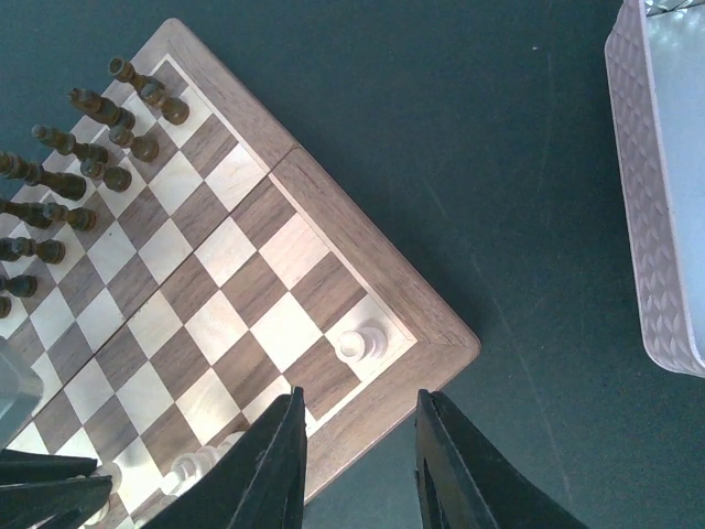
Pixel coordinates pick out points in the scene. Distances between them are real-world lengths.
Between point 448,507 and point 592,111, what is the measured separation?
214 millimetres

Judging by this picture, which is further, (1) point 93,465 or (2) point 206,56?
(2) point 206,56

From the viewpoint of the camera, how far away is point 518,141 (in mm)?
224

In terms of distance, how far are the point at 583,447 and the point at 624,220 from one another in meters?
0.107

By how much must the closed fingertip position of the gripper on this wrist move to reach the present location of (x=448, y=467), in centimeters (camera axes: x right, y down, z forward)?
(1.3, -0.2, -2.9)

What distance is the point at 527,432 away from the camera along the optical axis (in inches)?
7.98

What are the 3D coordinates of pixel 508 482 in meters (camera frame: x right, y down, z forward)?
(0.021, 0.028, 0.056)

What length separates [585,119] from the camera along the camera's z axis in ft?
0.705

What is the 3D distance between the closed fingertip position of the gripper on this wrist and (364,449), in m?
0.119

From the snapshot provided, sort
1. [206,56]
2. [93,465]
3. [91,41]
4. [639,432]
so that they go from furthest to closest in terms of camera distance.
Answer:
[91,41], [206,56], [93,465], [639,432]

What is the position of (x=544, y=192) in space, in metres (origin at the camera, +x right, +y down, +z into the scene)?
(0.099, -0.037, 0.216)

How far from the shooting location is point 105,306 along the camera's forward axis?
0.863 feet

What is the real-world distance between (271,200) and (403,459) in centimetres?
15.3

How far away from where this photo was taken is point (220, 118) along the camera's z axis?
10.09 inches

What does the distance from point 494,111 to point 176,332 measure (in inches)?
8.39

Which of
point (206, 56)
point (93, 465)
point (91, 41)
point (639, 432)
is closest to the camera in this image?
point (639, 432)

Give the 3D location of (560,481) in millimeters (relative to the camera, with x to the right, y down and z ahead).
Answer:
(97, 99, 195)

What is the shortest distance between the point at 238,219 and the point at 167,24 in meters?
0.152

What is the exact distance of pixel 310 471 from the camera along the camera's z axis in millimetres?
209

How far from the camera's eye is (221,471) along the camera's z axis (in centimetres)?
6.0

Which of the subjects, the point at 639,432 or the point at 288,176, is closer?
the point at 639,432

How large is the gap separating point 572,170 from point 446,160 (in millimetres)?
63

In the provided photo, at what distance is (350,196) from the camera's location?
24.9 cm

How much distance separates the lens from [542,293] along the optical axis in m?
0.209

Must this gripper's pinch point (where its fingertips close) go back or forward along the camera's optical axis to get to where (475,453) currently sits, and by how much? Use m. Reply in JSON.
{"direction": "back", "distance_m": 0.032}

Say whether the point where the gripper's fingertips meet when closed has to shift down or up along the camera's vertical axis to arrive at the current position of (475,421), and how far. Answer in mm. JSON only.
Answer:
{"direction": "down", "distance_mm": 43}

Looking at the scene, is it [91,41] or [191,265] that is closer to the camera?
[191,265]
